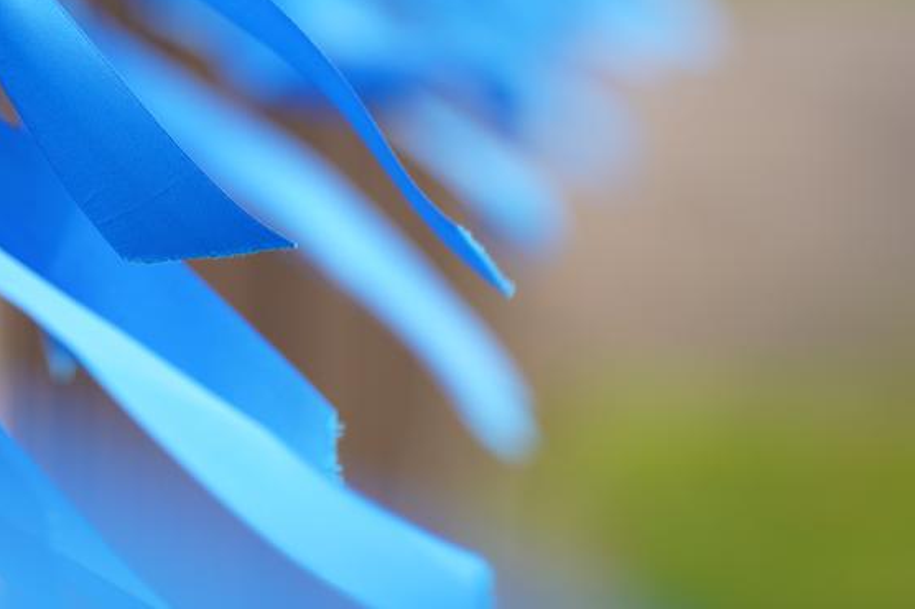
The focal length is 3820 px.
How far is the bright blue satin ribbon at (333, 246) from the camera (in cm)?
189.8
